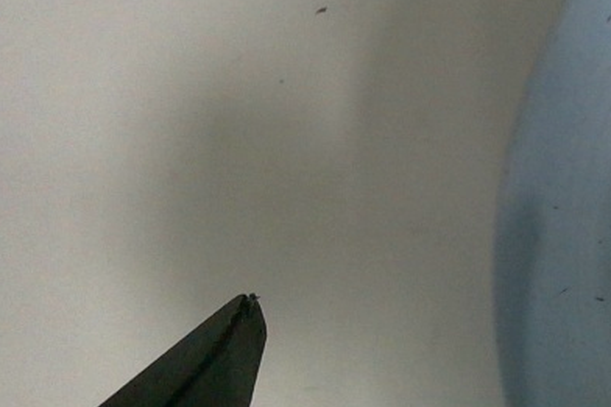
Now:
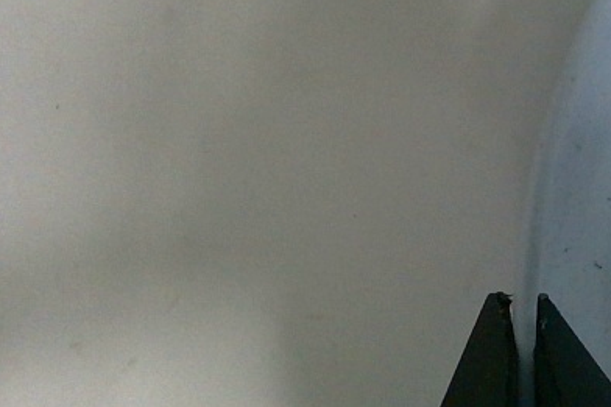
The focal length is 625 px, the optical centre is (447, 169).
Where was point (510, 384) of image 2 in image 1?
on the gripper
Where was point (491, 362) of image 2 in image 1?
on the gripper
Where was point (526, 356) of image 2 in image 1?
on the gripper
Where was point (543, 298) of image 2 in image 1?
on the gripper
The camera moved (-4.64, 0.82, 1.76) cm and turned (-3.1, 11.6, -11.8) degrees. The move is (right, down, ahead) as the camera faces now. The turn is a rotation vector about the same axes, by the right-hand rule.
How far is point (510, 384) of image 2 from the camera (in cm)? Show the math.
Match in image 1: it moves with the camera, so can't triangulate
Depth by eye ~ 8.0 cm
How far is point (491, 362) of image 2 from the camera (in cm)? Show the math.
Match in image 1: it moves with the camera, so can't triangulate
Depth by eye ~ 8.2 cm
